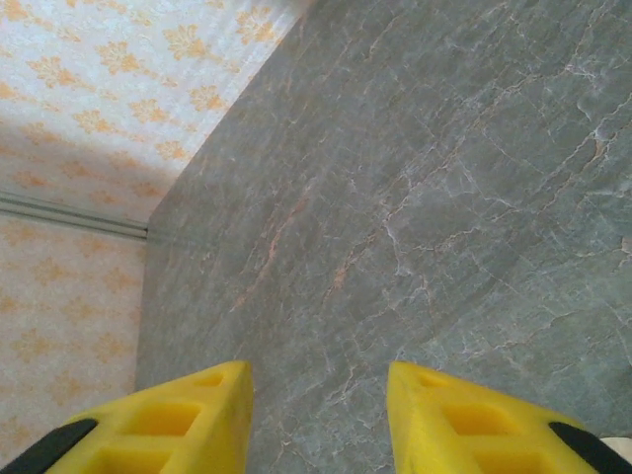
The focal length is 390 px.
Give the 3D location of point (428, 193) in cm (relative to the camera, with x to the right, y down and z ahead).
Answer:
(7.4, -2.8, 26.6)

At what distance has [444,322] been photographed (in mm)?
235

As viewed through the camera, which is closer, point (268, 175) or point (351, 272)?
point (351, 272)

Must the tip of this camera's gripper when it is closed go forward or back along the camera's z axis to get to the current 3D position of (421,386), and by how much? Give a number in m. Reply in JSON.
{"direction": "back", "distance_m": 0.018}

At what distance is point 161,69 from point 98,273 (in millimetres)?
478

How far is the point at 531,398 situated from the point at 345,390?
5.30 inches

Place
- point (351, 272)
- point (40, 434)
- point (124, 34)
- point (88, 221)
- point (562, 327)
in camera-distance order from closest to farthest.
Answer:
point (562, 327)
point (351, 272)
point (124, 34)
point (40, 434)
point (88, 221)

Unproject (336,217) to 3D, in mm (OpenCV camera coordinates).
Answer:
(14, -14, 336)

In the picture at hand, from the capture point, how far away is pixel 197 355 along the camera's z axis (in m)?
0.50

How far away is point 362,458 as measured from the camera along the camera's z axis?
10.25 inches

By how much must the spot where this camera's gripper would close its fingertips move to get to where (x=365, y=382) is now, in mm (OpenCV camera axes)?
(32, 70, 180)

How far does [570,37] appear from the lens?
21.2 centimetres

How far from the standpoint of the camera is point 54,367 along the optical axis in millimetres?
689

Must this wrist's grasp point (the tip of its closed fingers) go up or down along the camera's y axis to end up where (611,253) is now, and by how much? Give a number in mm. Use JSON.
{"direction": "up", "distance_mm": 26}

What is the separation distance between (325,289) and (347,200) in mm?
78

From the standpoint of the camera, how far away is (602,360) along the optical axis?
0.561 ft

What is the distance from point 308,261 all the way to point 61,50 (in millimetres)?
433

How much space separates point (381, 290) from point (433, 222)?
6.2cm

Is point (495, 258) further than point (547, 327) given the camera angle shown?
Yes

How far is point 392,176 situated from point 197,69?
1.237 feet

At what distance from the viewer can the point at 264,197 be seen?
446 mm

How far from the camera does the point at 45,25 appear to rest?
459 millimetres

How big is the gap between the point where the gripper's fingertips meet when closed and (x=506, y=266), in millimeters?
159

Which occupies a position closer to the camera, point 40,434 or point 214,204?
point 214,204

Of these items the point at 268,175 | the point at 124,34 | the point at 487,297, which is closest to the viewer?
the point at 487,297

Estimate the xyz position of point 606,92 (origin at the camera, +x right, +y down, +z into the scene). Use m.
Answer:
(0.144, -0.071, 0.192)

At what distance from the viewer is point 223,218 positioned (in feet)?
1.71
